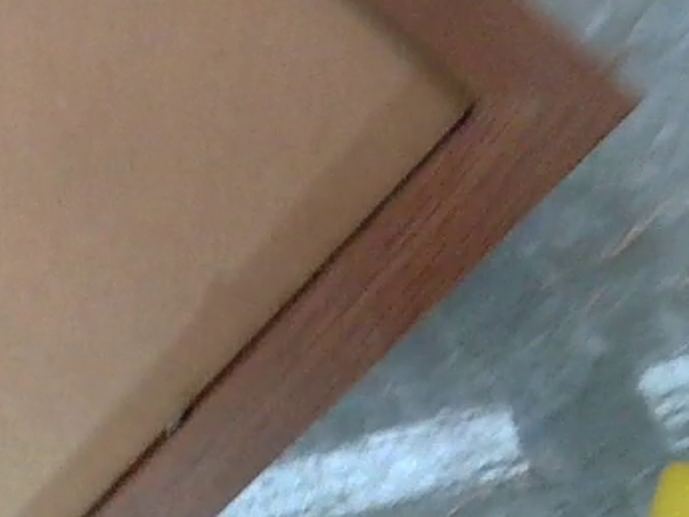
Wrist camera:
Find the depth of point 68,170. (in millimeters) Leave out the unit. 135
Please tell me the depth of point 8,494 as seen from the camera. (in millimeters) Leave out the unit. 153
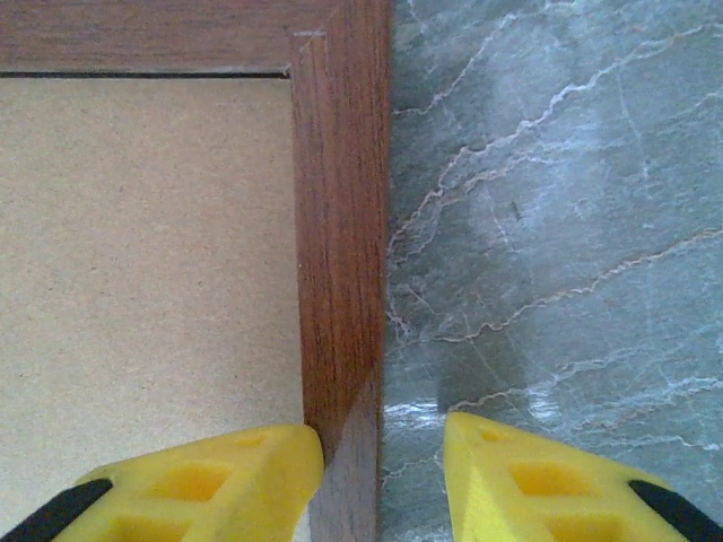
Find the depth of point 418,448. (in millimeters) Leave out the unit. 105
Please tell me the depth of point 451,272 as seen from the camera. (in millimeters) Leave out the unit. 91
